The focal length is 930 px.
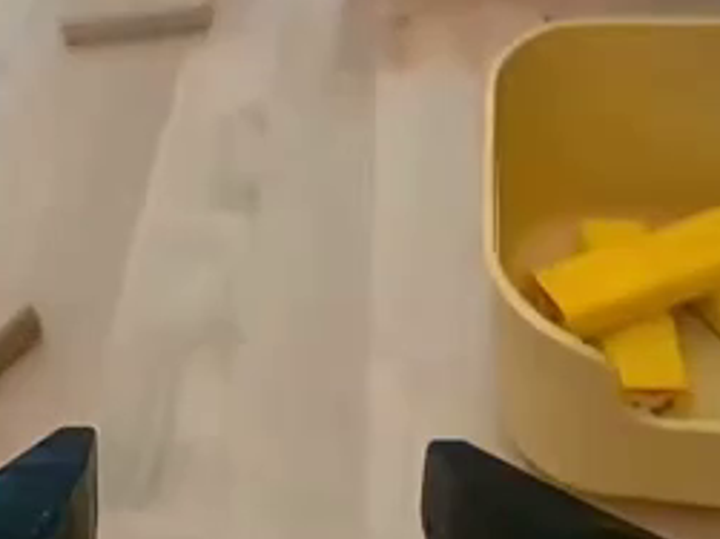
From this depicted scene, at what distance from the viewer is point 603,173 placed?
0.351 m

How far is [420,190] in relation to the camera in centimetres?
38.9

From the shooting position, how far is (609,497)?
284mm

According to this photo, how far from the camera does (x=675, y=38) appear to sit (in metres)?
0.322

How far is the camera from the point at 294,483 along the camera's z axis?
28.8 cm

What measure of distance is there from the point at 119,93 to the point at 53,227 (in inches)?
3.84

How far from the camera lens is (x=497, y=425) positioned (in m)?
0.305

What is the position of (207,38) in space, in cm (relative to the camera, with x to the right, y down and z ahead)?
(-8.0, -11.9, 47.9)

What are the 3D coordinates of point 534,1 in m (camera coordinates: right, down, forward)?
(0.084, -0.133, 0.492)

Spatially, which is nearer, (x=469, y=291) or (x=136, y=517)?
(x=136, y=517)

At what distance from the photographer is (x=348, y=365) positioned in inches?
12.71

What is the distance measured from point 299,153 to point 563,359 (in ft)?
0.672

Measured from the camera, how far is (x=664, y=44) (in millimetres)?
323

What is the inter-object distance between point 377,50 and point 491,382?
208 millimetres

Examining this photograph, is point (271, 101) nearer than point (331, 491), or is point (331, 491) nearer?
point (331, 491)

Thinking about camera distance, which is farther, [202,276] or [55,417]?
[202,276]

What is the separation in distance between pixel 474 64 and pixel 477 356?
0.588 ft

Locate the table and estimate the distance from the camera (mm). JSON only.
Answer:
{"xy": [250, 225], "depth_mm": 375}
